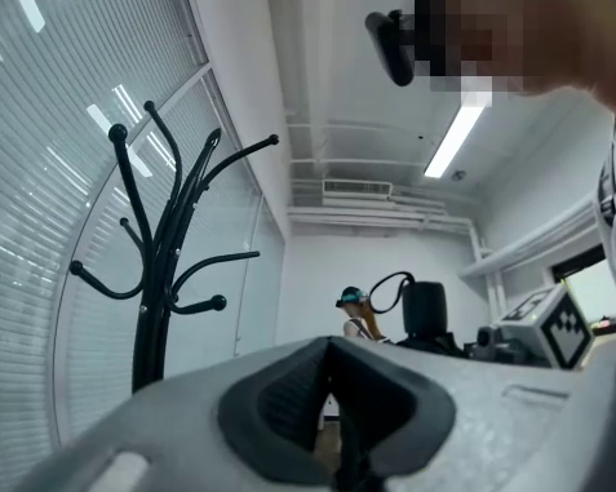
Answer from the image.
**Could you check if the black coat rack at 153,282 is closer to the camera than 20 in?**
yes

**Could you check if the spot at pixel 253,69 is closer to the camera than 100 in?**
yes

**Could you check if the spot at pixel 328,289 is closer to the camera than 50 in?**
no

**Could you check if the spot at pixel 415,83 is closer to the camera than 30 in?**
no

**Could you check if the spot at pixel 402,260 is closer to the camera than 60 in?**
no

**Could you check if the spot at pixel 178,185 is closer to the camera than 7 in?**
no

